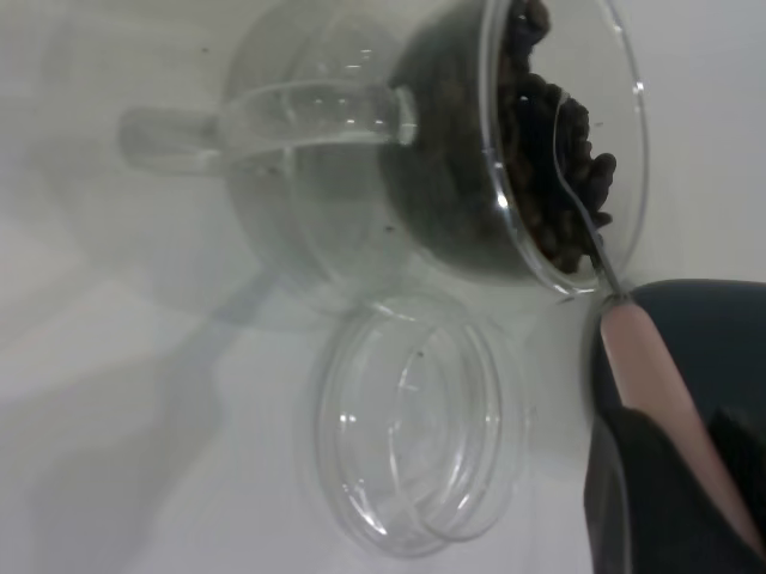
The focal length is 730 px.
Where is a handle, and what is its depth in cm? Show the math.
Location: (213, 144)
Opposite edges: (121, 147), (413, 104)
Size in the image = √((413 − 121)² + (147 − 104)²) = 295 px
True size ≈ 7.3 cm
Depth = focal length × true size / size in the image = 730 × 7.3 / 295 = 18.1 cm
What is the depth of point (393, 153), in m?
0.19
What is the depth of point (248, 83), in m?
0.21
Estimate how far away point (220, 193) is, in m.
0.20
